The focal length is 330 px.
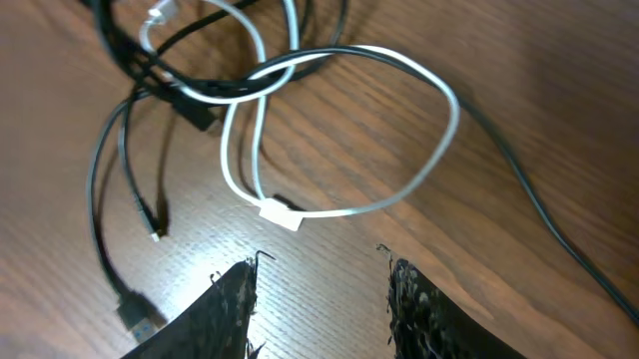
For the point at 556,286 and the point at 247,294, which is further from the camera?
the point at 556,286

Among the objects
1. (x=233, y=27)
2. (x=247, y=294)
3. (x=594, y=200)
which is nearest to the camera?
(x=247, y=294)

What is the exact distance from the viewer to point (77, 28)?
24.5 cm

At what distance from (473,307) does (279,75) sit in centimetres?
19.1

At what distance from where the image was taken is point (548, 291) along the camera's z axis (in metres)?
0.20

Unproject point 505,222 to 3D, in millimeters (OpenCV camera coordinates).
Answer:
(118, 28, 200)

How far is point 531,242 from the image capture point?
0.650 feet

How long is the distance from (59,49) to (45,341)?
22.0cm

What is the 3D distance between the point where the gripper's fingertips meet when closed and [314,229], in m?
0.12

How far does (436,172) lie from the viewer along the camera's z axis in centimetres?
20.7

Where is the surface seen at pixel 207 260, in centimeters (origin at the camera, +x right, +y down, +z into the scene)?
(-7.6, 5.8, 22.4)

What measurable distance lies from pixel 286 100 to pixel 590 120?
0.629ft

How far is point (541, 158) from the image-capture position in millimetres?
200

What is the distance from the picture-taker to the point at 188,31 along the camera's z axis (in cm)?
23.0

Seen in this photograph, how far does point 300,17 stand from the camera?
22.4 centimetres

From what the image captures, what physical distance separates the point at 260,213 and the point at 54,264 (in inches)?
6.41

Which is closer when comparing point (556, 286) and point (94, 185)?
point (556, 286)

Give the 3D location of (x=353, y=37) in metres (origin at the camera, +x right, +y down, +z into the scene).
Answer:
(0.025, -0.095, 0.218)

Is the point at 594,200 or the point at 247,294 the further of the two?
the point at 594,200

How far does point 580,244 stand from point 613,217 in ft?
0.08

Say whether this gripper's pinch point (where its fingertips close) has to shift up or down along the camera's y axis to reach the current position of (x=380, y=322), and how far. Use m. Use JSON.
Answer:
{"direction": "down", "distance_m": 0.058}

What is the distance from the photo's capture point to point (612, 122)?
0.20 m

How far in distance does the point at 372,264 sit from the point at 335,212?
1.62 inches

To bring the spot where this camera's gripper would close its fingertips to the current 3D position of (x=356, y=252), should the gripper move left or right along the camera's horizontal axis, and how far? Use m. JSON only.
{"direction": "right", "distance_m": 0.027}

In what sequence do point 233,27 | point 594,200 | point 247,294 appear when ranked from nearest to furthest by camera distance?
point 247,294 → point 594,200 → point 233,27

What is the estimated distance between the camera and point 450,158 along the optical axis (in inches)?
8.13

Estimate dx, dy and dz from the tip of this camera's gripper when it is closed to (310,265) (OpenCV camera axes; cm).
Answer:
(-0.4, 2.3, 12.0)
